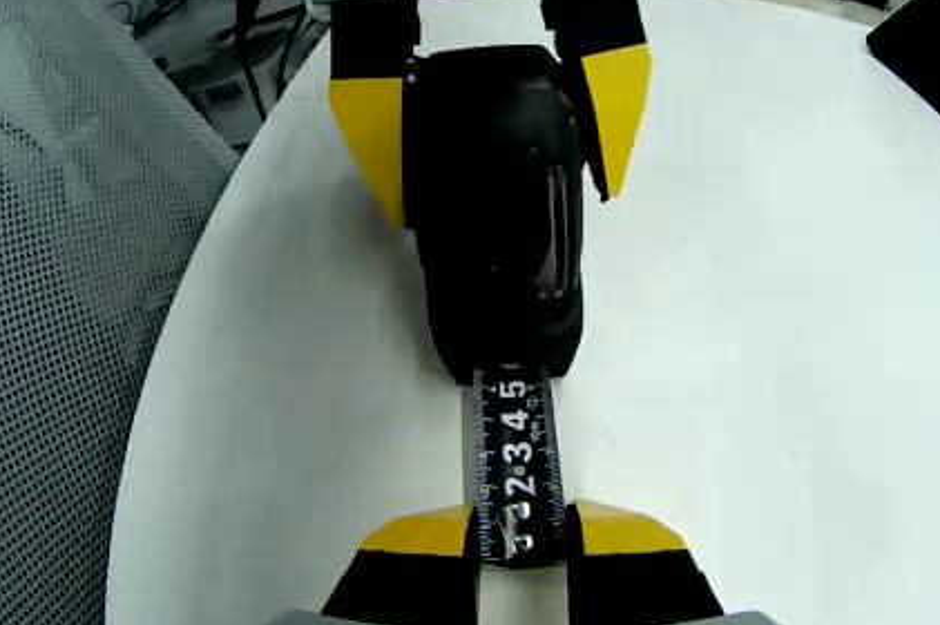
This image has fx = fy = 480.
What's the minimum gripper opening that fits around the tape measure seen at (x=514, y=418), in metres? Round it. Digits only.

0.02

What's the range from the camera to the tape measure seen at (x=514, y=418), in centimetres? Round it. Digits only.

13

